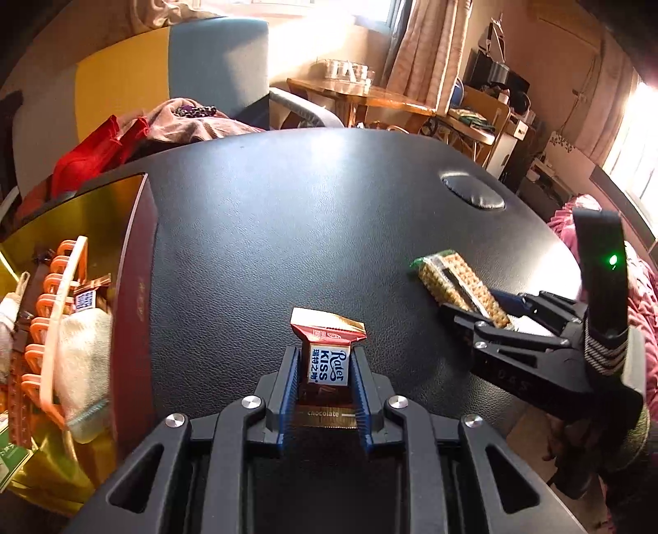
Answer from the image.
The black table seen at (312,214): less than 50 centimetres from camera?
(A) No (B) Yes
B
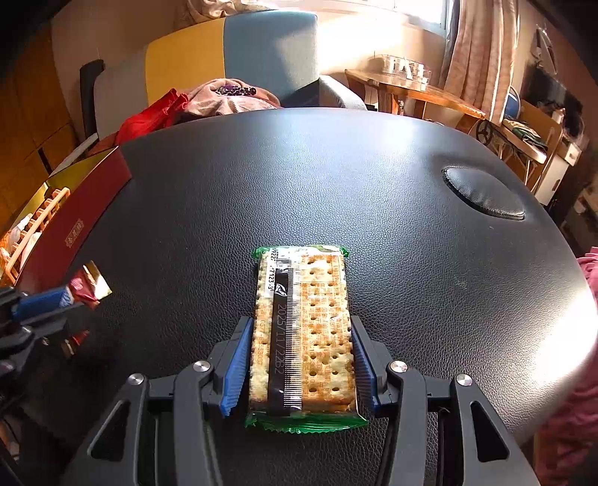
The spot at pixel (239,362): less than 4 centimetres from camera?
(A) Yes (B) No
B
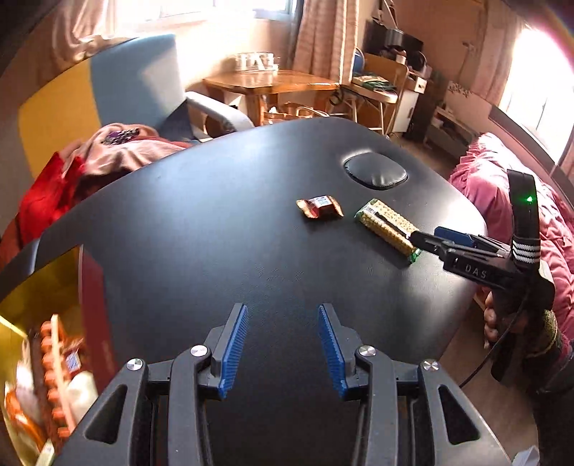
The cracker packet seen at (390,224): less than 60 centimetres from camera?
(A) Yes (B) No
A
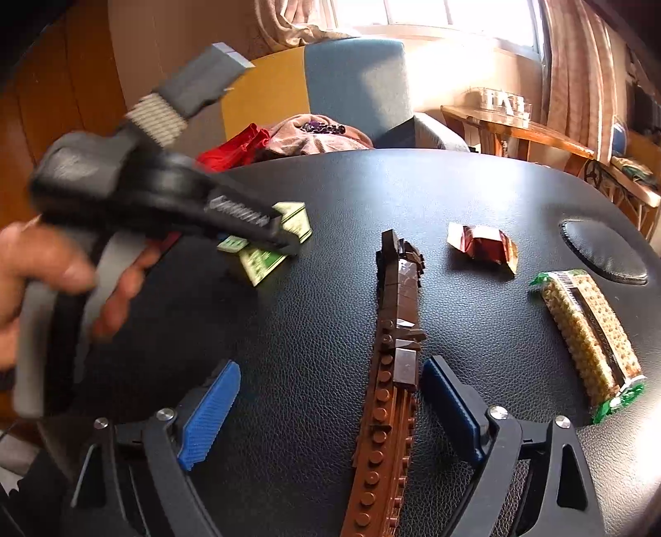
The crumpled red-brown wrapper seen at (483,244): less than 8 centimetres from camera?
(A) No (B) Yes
A
